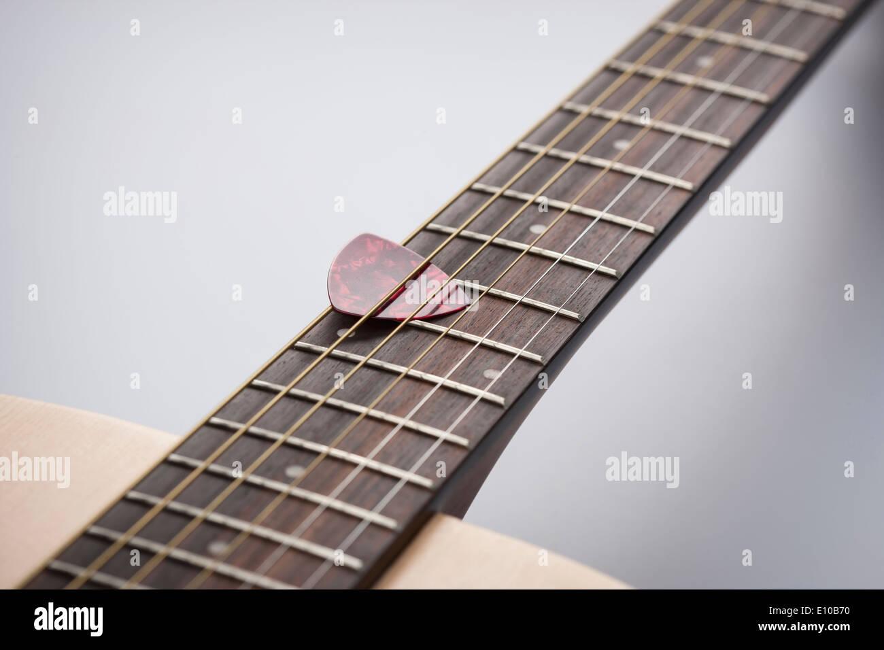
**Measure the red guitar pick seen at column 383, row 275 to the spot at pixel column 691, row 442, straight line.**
9.8 cm

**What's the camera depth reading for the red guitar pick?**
30.9 cm

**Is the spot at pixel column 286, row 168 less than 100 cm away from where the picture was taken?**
Yes

